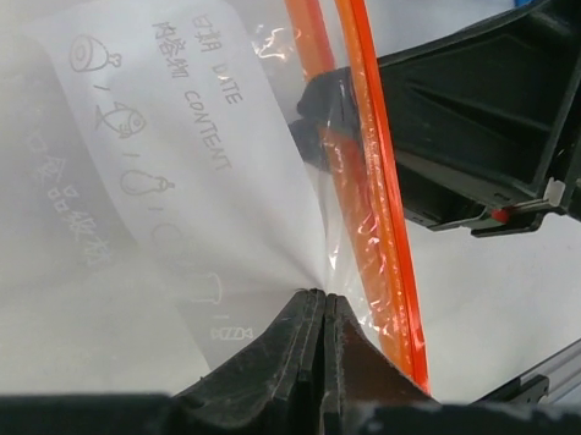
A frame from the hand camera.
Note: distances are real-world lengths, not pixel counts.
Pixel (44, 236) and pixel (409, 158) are 161 mm apart.
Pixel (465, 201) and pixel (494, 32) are 73 mm apart.
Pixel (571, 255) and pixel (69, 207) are 548 mm apart.
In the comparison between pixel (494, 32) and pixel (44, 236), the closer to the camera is pixel (494, 32).
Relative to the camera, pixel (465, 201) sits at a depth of 224 mm.
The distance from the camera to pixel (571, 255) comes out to 586 mm.
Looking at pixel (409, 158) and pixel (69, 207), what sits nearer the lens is pixel (409, 158).
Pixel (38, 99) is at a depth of 232 mm.
